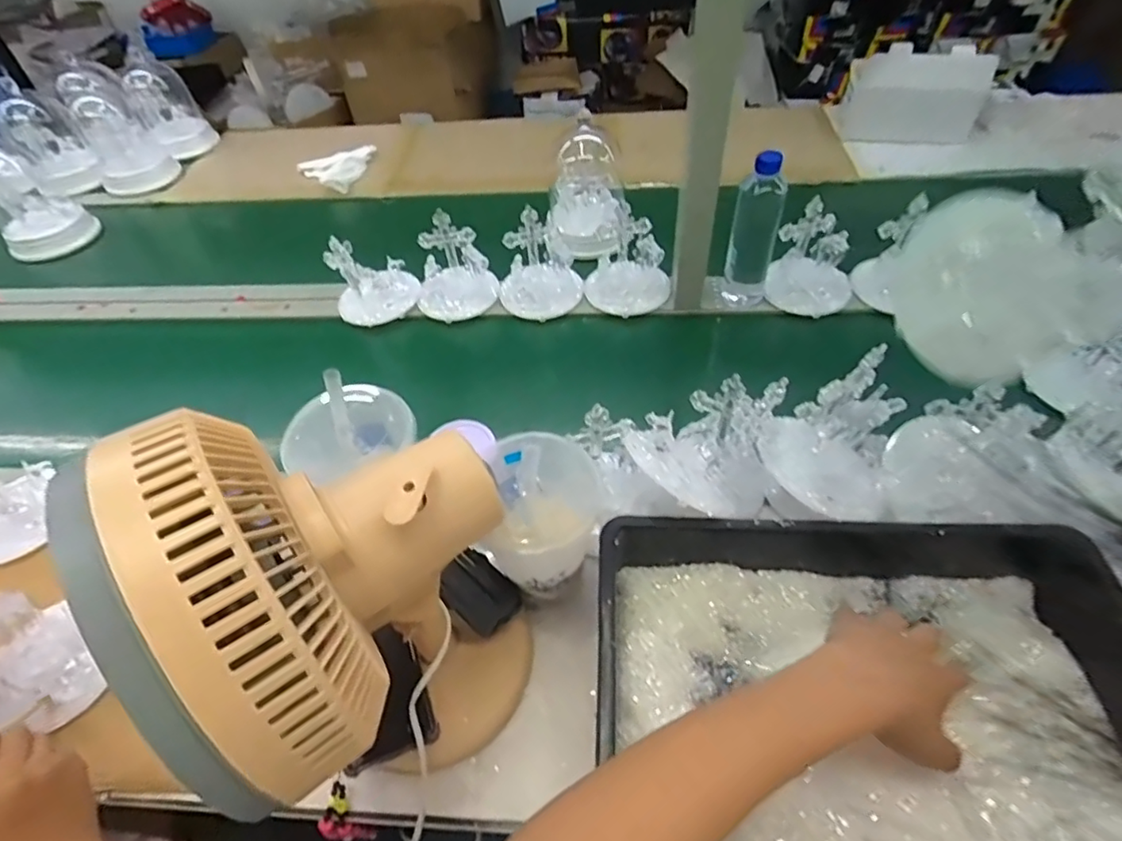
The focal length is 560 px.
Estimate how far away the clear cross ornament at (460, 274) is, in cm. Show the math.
Endpoints: (442, 209), (442, 322)
Real span ≈ 17.1 cm
Span in the image = 322 - 209 = 113 px
Distance from the camera = focal length × real span / span in the image = 560 × 17.1 / 113 = 84.7 cm
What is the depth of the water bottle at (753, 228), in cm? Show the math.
Endpoints: (771, 149), (739, 306)
Real span ≈ 22.3 cm
Span in the image = √((771 - 739)² + (306 - 149)²) = 160 px
Distance from the camera = focal length × real span / span in the image = 560 × 22.3 / 160 = 78.0 cm
